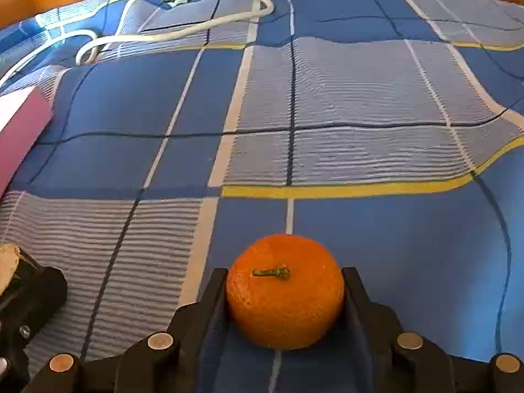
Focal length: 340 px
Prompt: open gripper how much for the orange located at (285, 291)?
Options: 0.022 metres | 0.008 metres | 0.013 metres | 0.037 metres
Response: 0.037 metres

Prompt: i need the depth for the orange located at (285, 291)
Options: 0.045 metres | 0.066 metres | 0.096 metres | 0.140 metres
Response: 0.096 metres

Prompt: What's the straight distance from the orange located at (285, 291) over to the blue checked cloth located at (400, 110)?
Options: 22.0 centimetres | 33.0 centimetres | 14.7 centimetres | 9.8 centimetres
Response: 14.7 centimetres

